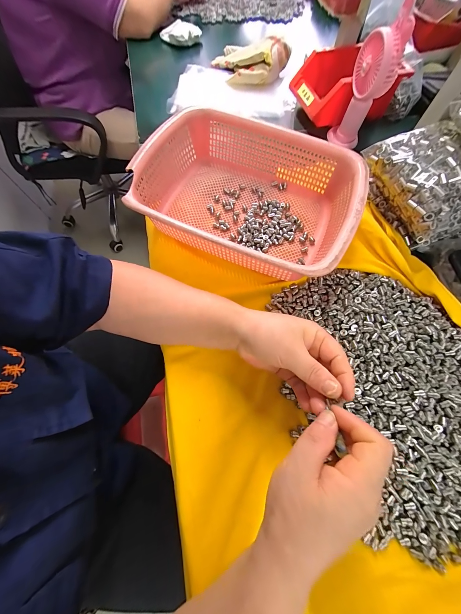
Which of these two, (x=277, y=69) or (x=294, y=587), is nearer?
(x=294, y=587)

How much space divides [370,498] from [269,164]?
1.400 ft

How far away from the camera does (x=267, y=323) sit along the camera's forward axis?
223 millimetres

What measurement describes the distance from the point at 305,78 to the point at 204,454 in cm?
68.7

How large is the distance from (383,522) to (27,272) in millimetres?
412

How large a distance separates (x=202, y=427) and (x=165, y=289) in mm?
161

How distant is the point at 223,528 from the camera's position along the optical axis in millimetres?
217

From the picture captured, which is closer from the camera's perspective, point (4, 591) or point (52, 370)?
point (4, 591)

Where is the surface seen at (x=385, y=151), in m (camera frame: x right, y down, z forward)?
(0.216, -0.216, 0.318)

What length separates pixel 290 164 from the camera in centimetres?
36.2

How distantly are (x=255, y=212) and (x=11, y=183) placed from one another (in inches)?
52.34

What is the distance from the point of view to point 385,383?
10.44 inches

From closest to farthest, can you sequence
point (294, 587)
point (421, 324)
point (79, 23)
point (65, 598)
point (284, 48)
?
1. point (294, 587)
2. point (65, 598)
3. point (421, 324)
4. point (284, 48)
5. point (79, 23)

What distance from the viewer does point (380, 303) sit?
0.31m

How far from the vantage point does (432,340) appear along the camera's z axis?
0.916ft

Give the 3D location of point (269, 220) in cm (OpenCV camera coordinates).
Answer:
(6.0, -13.6, 35.9)

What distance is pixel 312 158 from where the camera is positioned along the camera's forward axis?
342 millimetres

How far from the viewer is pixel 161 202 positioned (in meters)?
0.37

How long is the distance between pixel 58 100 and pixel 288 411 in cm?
113.8

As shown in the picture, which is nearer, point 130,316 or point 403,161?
point 130,316

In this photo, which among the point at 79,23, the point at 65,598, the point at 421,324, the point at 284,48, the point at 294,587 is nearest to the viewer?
the point at 294,587

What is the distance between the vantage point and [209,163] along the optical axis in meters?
0.40

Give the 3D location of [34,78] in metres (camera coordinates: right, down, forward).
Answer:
(-0.607, -0.706, 0.709)
